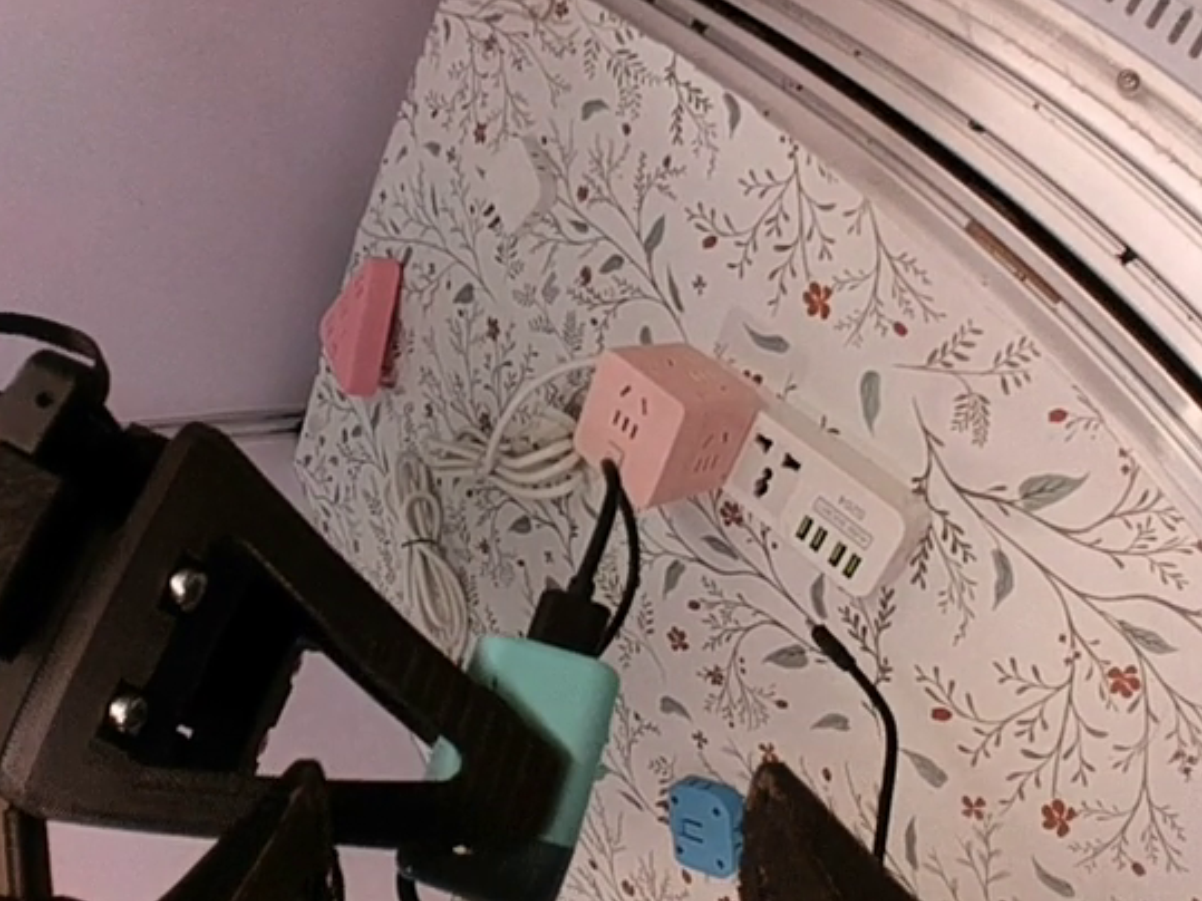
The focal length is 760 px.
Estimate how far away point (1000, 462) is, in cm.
29.6
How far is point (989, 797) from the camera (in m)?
0.294
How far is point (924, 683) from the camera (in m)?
0.327
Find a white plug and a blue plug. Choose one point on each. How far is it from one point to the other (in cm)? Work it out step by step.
White plug: at (801, 480), depth: about 35.1 cm
Blue plug: at (708, 808), depth: about 42.5 cm
Offset across the image: about 21.7 cm
Depth offset = 42.5 - 35.1 = 7.4 cm
Straight-line distance = sqrt(offset across the image^2 + depth offset^2) = sqrt(21.7^2 + 7.4^2) = 22.9 cm
